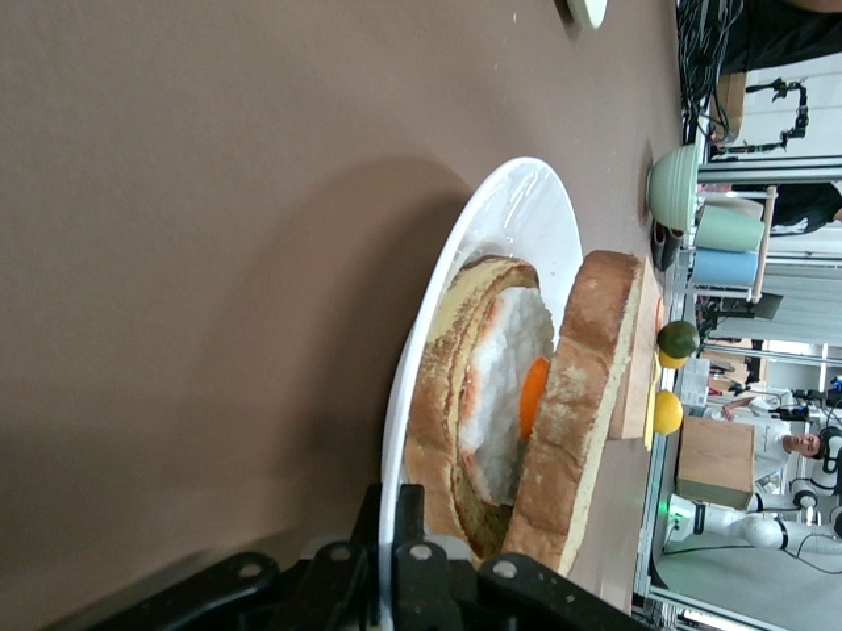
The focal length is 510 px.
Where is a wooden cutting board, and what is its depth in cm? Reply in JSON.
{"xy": [629, 410], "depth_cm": 65.7}
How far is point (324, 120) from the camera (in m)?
0.144
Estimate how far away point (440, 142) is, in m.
0.201
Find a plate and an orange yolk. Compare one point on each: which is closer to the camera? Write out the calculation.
Plate: pixel (519, 216), depth: about 21.6 cm
Orange yolk: pixel (533, 381), depth: about 19.6 cm
Depths: 19.6 < 21.6
Closer to the camera: orange yolk
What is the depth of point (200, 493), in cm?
11.9
